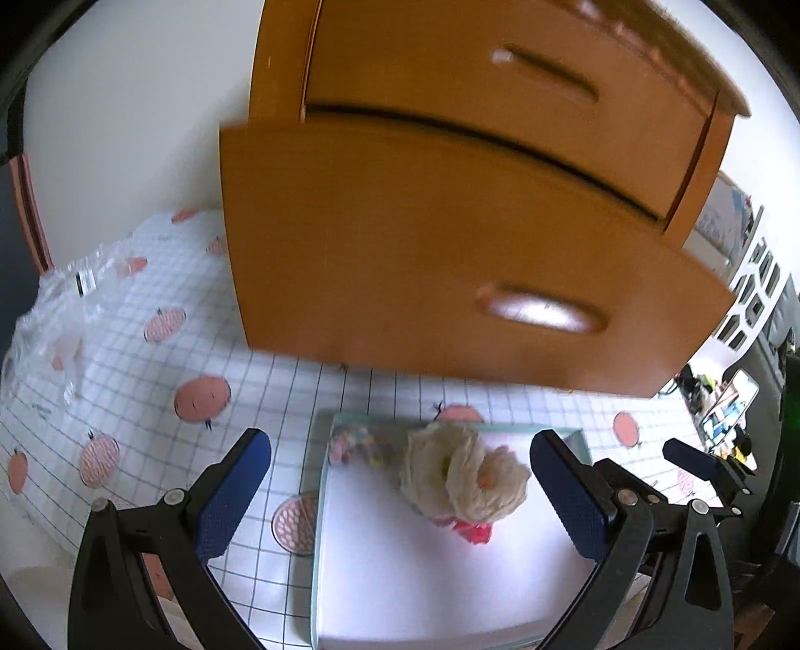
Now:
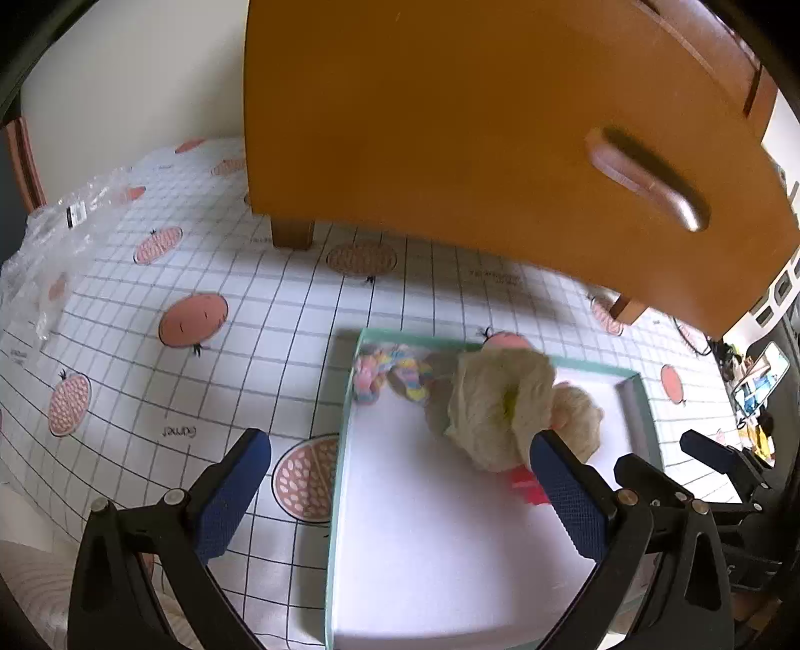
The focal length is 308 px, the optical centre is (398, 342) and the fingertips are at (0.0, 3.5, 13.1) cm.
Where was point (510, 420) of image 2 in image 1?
[445, 480]
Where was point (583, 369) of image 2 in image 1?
[527, 432]
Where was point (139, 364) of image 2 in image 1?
[161, 433]
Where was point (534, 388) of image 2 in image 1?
[463, 456]
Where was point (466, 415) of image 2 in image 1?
[411, 477]
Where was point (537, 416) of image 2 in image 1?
[465, 478]
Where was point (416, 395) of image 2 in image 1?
[376, 463]
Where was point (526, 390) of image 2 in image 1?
[457, 458]
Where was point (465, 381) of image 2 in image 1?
[412, 452]
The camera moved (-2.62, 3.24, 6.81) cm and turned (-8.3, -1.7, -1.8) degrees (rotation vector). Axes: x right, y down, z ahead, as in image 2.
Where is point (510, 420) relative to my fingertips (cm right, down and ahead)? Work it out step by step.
In image 1: (445, 480)
Lens distortion: small
Corrected for the turn = (445, 480) rotated by (8.3, 1.7, 1.8) degrees = (448, 431)
Shift in x = 448 - 510 = -62 px
Pixels from centre = 448 - 398 = 50 px
Depth = (focal length · move right - pixels from centre · move ahead) / shift = (308 · (-2.62) - 50 · 6.81) / (-62) = (-806.96 - 340.5) / (-62) = -1147.46 / (-62) = 18.5 cm
Right of the camera ≈ 7.2 cm
Down from the camera ≈ 5.0 cm
Offset = (right, down, depth) - fingertips = (7.2, 5.0, 18.5) - (0.0, 3.5, 13.1) = (7.2, 1.5, 5.4) cm
Would the fingertips close on that exact spot? no
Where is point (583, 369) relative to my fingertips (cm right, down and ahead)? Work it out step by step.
In image 1: (527, 432)
Lens distortion: too large to triangulate
Depth ≈ 24.8 cm
Right of the camera ≈ 17.1 cm
Down from the camera ≈ 2.5 cm
Offset = (right, down, depth) - fingertips = (17.1, 2.5, 24.8) - (0.0, 3.5, 13.1) = (17.1, -1.0, 11.7) cm
Would the fingertips close on that exact spot? no
